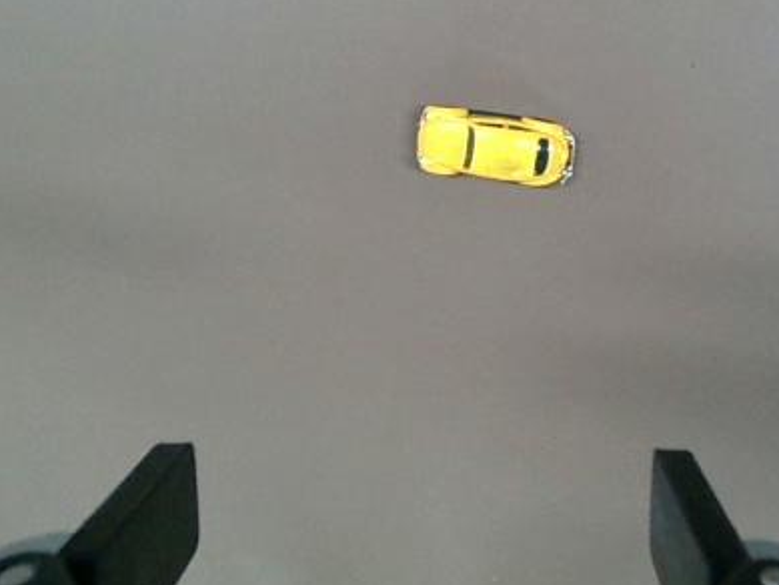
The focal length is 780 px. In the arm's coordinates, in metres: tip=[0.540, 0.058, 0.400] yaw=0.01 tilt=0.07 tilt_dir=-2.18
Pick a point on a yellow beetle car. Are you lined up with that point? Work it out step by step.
Yellow beetle car: at (527, 151)
Where the gripper would land: (482, 176)
Offset right in the picture ~ 0.031 m
Offset up in the picture ~ 0.018 m
Picture right, in the arm's axes = (cos(yaw), sin(yaw)) = (cos(0.01), sin(0.01)) = (1.000, 0.010)
Picture up, in the arm's axes = (-sin(yaw), cos(yaw)) = (-0.010, 1.000)
Move = offset right * picture right + offset up * picture up = 0.031 * (1.000, 0.010) + 0.018 * (-0.010, 1.000) = (0.031, 0.018) m
New position = tip + move = (0.540, 0.058) + (0.031, 0.018) = (0.571, 0.076) m
Distance to move = sqrt(0.031**2 + 0.018**2) = 0.036 m
Lined up (within 0.02 m)? 0.036 >= 0.02, so no
